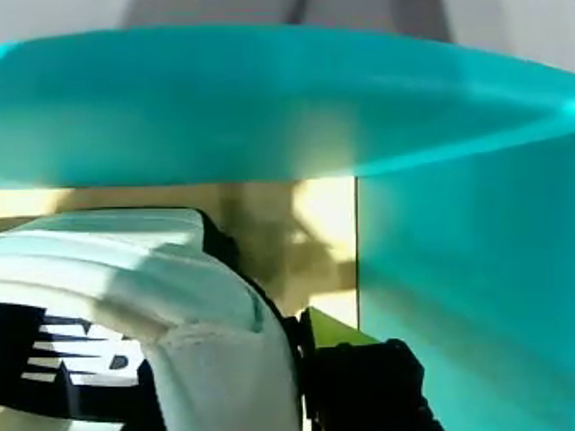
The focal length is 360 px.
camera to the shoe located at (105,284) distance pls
0.078 m
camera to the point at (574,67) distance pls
0.223 m
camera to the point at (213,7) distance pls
0.164 m
